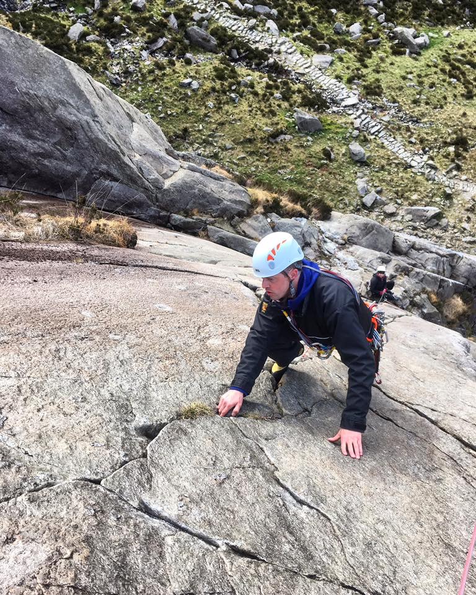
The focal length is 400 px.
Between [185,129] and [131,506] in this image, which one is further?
[185,129]

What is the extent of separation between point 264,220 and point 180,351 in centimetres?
1147

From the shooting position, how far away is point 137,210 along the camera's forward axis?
1233 cm

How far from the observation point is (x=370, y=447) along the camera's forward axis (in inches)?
142

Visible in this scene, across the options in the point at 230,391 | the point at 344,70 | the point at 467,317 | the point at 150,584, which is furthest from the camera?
the point at 344,70

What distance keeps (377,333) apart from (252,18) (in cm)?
3718

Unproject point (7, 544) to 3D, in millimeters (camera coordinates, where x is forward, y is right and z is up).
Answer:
(2043, -1188, -1271)

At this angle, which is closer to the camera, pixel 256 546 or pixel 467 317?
pixel 256 546

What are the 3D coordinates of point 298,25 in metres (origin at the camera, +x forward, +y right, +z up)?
(33.78, 5.14, 23.18)

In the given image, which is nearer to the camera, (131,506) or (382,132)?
(131,506)

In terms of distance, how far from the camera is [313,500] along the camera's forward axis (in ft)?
9.55

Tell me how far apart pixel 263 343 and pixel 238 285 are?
157 inches

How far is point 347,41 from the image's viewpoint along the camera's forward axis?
3341 centimetres

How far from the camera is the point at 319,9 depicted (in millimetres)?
35375

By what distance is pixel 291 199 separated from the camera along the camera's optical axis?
64.1 feet

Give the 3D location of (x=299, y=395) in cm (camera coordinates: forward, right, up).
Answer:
(417, 65, -103)

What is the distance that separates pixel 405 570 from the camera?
8.45ft

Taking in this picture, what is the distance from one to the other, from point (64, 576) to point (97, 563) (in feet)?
0.56

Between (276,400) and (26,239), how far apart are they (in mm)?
5374

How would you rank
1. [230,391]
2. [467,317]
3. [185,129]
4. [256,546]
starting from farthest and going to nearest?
[185,129]
[467,317]
[230,391]
[256,546]

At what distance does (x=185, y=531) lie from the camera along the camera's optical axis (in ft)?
8.06

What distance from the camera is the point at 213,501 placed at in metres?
2.69

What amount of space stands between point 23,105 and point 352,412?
10.9 m
